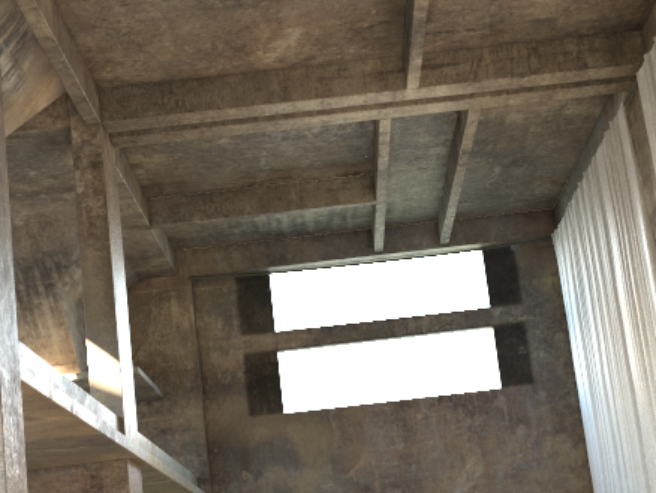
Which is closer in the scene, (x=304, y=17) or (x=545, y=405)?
(x=304, y=17)

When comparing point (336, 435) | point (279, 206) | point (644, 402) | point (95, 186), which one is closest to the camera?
point (95, 186)

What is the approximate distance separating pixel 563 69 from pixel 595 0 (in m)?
1.34

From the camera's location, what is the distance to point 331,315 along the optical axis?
5786 cm

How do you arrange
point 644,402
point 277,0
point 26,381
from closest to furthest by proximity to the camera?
point 26,381 < point 277,0 < point 644,402

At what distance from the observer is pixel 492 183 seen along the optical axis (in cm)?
2638

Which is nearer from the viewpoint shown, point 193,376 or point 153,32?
point 153,32

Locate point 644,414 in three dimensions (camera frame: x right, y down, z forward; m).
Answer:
(5.19, 2.75, 21.31)

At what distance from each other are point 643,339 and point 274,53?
7.35 meters

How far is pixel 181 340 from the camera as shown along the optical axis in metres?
28.0

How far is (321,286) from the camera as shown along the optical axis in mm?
58159

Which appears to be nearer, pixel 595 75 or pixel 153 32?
pixel 153 32

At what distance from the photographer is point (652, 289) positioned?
65.9 feet

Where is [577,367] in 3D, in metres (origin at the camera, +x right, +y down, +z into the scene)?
(5.12, 2.49, 26.76)

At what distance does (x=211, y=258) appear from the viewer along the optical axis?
28.5 meters

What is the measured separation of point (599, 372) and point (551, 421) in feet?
12.1

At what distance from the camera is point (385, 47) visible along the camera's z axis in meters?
19.4

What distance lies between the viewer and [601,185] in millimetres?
22861

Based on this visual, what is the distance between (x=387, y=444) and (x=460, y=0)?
12.1 m

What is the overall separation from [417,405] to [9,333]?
17015 mm

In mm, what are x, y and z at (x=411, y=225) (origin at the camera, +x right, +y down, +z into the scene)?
(1809, -443, 28580)

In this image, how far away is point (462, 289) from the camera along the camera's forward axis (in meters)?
57.2

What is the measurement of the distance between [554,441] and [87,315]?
1243cm
